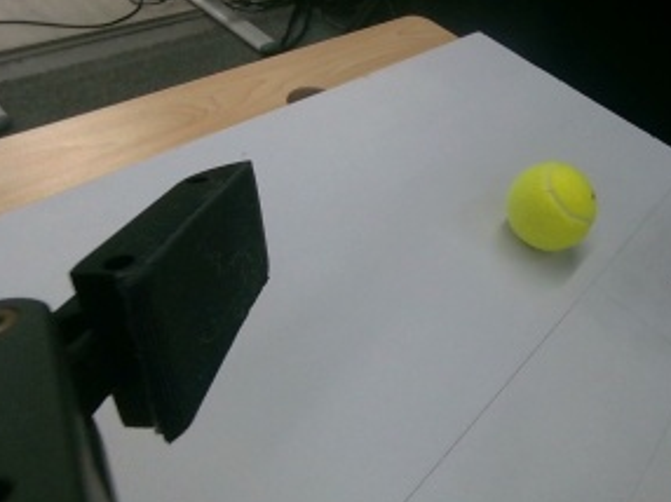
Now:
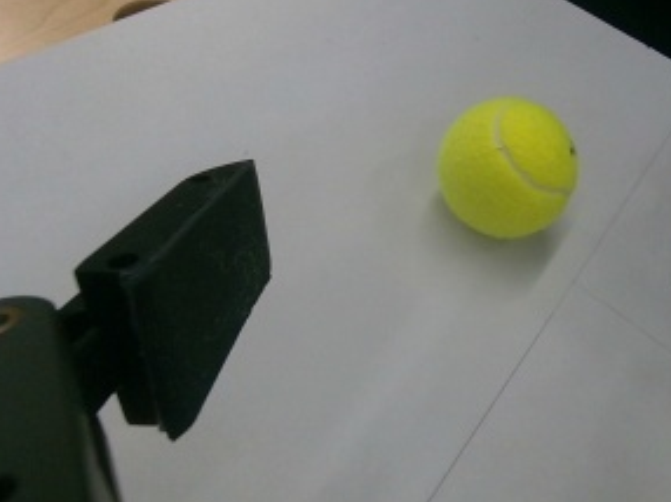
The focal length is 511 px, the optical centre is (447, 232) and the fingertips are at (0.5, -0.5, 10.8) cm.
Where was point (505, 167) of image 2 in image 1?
[551, 202]
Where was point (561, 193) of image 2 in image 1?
[586, 222]
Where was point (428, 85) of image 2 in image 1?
[495, 154]
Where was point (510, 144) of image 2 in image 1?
[555, 188]
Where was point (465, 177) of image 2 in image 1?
[526, 207]
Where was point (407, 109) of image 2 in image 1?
[481, 168]
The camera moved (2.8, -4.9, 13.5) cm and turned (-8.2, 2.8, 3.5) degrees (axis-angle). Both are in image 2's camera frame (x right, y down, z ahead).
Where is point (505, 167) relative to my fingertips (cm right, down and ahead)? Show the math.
Same point in image 1: (551, 202)
Lens distortion: small
Corrected for the turn = (551, 202) rotated by (8.2, -2.8, -3.5) degrees = (523, 122)
Disparity in y = 122 - 167 = -45 px
Pixels from centre = 122 - 232 = -110 px
Depth = (focal length * move down - pixels from centre * move ahead) / disparity = (511 * (-4.9) - (-110) * 13.5) / (-45) = (-2503.9 - (-1485)) / (-45) = -1018.9 / (-45) = 22.6 cm
Right of the camera = (x - centre x) * depth / focal length = (505 - 447) * 22.6 / 511 = 2.6 cm
Down from the camera = (y - centre y) * depth / focal length = (167 - 232) * 22.6 / 511 = -2.9 cm
Offset = (right, down, depth) - fingertips = (2.6, -2.9, 22.6) - (0.5, -0.5, 10.8) = (2.1, -2.4, 11.8) cm
Between the fingers? no
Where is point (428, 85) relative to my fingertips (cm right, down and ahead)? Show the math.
Same point in image 1: (495, 154)
Lens distortion: small
Corrected for the turn = (495, 154) rotated by (8.2, -2.8, -3.5) degrees = (464, 75)
Disparity in x = 464 - 428 = 36 px
Pixels from centre = 464 - 447 = 17 px
Depth = (focal length * move right - pixels from centre * move ahead) / disparity = (511 * 2.8 - 17 * 13.5) / 36 = (1430.8 - 229.5) / 36 = 1201.3 / 36 = 33.4 cm
Right of the camera = (x - centre x) * depth / focal length = (428 - 447) * 33.4 / 511 = -1.2 cm
Down from the camera = (y - centre y) * depth / focal length = (85 - 232) * 33.4 / 511 = -9.6 cm
Offset = (right, down, depth) - fingertips = (-1.2, -9.6, 33.4) - (0.5, -0.5, 10.8) = (-1.7, -9.1, 22.6) cm
Between the fingers? no
